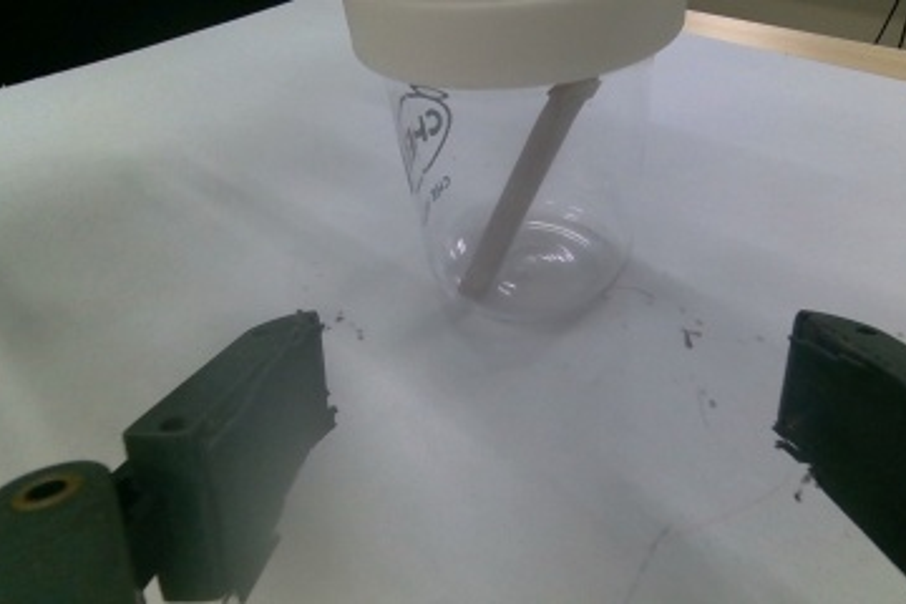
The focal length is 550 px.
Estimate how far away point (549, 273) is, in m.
0.182
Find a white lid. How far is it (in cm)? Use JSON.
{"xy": [436, 44], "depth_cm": 10.7}
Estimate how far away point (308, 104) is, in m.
0.324
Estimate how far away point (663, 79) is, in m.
0.309
